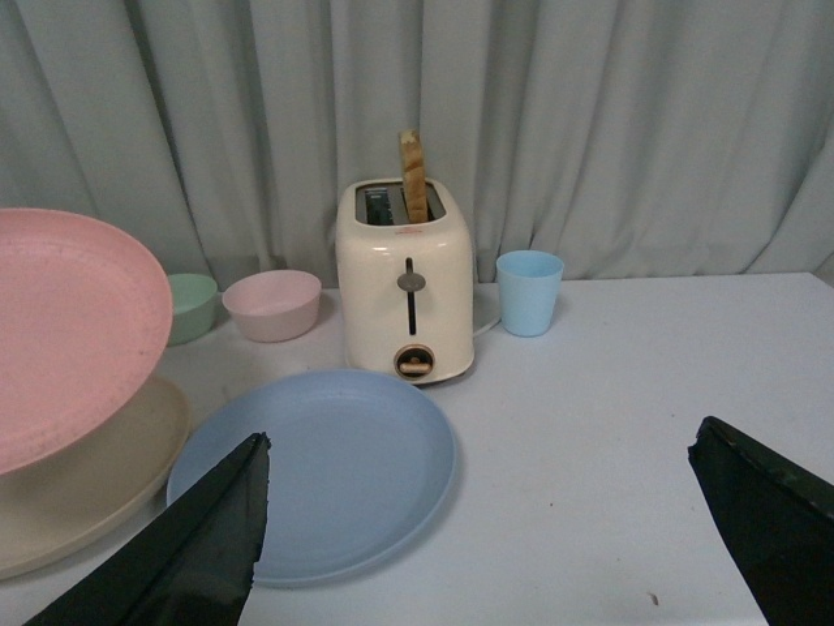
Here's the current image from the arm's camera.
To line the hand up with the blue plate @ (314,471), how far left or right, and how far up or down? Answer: left 3.8 inches and down 10.3 inches
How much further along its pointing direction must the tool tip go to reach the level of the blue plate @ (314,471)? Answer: about 9.4 inches
